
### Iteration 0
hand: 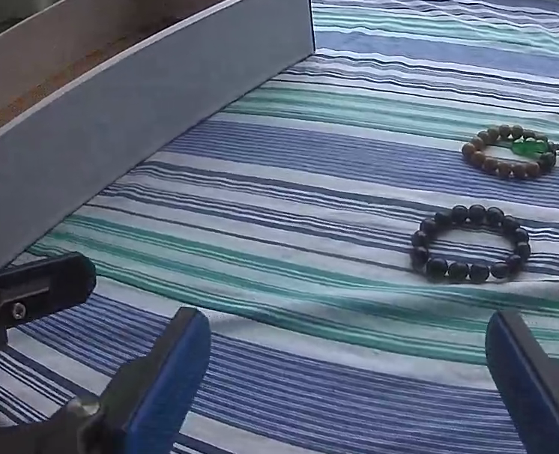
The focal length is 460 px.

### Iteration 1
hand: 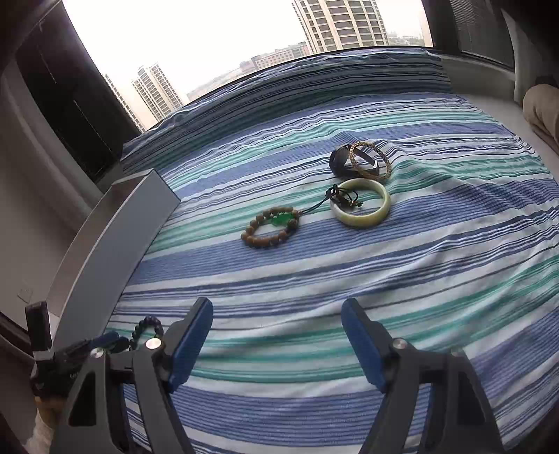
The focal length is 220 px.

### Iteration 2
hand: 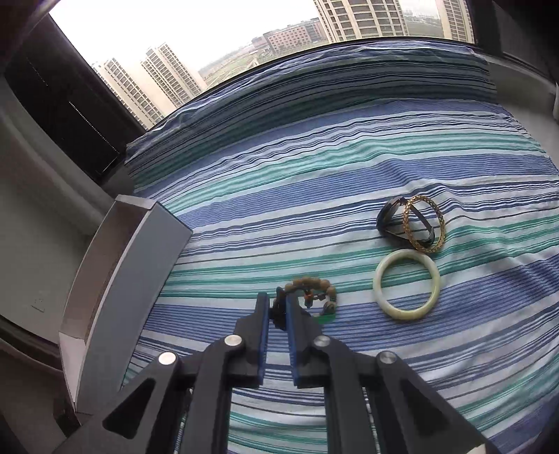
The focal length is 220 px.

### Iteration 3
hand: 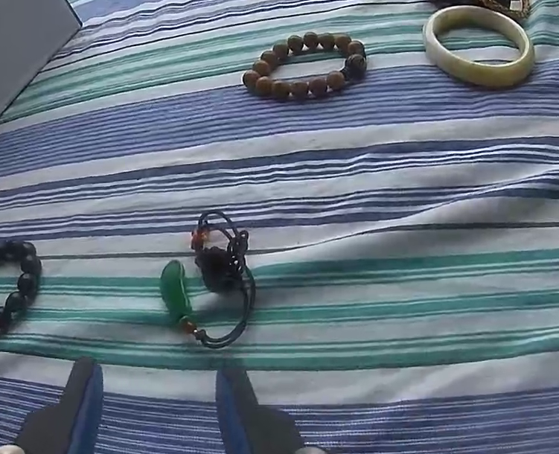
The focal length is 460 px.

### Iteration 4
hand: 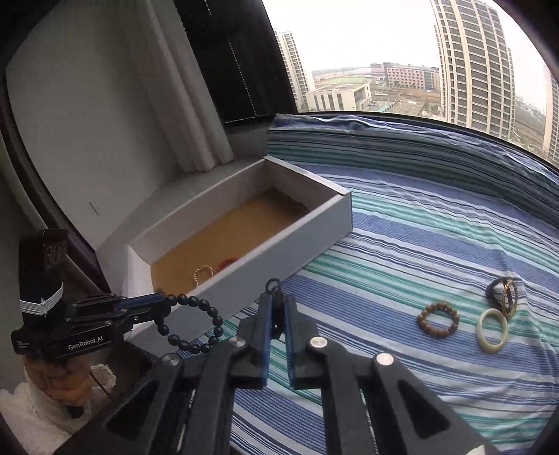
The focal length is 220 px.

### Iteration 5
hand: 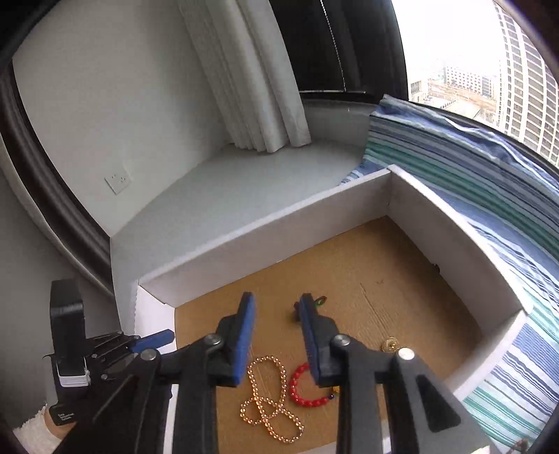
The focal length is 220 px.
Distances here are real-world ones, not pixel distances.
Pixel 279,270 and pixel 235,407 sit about 9 in from each other.
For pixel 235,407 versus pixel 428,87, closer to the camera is pixel 235,407.
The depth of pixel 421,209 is 10 in.
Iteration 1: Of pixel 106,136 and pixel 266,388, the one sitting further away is pixel 106,136.
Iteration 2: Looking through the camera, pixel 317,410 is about 7 in away.
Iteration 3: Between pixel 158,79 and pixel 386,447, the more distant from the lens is pixel 158,79.
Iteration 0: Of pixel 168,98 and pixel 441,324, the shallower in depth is pixel 441,324.
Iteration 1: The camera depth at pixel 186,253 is 13 in.
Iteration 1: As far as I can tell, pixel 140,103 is 24 in from the camera.
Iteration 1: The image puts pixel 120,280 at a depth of 13 in.
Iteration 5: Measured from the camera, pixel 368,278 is 12 in away.
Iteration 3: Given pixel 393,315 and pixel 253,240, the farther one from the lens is pixel 253,240.
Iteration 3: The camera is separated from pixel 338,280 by 8 in.
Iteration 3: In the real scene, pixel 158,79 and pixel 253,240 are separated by 6 in, point to point.
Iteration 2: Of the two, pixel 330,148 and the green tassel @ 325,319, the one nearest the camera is the green tassel @ 325,319.
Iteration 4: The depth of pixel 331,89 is 25 in.
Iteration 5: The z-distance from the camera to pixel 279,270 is 14 in.
